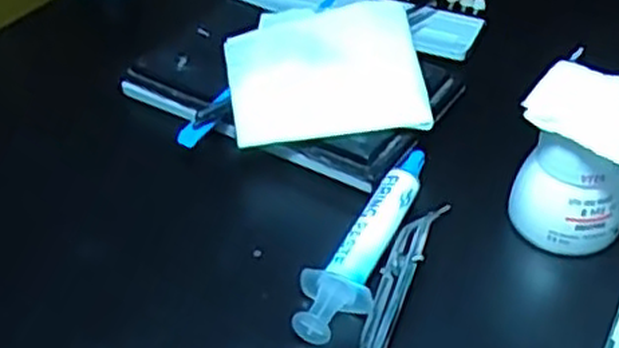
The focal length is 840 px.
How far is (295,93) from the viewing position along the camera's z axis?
1.333ft

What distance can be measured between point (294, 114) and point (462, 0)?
0.169m

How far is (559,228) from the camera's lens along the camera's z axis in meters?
0.351

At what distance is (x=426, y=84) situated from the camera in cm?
41.2

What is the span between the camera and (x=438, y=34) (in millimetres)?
465

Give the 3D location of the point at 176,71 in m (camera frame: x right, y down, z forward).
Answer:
(-0.068, -0.052, 0.431)

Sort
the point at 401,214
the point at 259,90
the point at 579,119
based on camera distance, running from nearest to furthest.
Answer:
the point at 579,119
the point at 401,214
the point at 259,90

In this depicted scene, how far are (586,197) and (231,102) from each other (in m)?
0.169

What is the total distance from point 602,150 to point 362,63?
0.459ft

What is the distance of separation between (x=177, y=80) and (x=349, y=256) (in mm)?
147

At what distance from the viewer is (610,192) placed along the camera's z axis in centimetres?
34.4

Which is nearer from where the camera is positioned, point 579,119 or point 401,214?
point 579,119

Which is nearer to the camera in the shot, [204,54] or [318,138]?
[318,138]

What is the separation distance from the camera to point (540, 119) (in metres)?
0.328

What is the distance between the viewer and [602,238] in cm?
35.5

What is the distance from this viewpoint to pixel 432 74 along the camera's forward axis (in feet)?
1.379

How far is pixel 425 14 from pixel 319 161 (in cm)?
13.9

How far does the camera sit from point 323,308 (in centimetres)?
32.7

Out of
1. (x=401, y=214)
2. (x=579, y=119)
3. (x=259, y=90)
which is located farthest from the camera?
(x=259, y=90)

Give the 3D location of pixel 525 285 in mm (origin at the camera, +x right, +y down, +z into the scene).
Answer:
(104, 54, 395)

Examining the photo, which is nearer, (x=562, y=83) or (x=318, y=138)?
(x=562, y=83)

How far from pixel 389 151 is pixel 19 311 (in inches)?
16.66

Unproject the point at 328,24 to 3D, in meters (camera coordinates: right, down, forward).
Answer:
(0.010, -0.080, 0.446)
